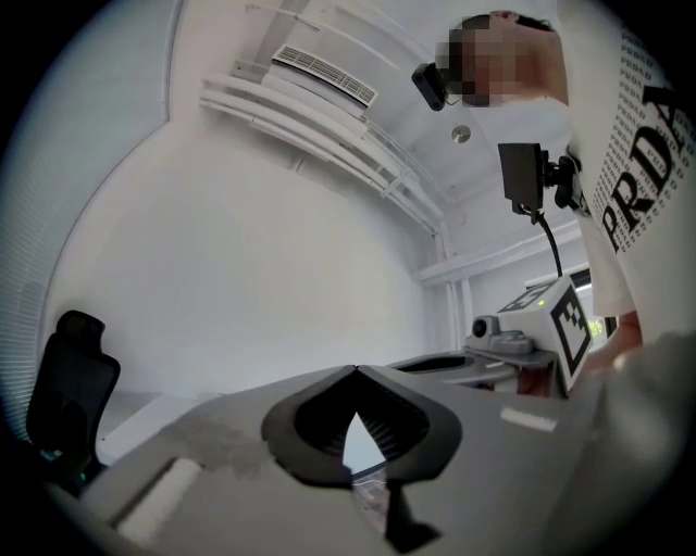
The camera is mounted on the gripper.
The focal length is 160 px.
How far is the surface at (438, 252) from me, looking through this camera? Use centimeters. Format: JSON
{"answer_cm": 209}
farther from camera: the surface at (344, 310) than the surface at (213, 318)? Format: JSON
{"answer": true}
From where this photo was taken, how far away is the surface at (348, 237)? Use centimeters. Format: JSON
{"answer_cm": 166}
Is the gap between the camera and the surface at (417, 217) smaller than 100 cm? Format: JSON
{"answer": false}
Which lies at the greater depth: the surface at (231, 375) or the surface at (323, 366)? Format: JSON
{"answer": "surface at (323, 366)"}
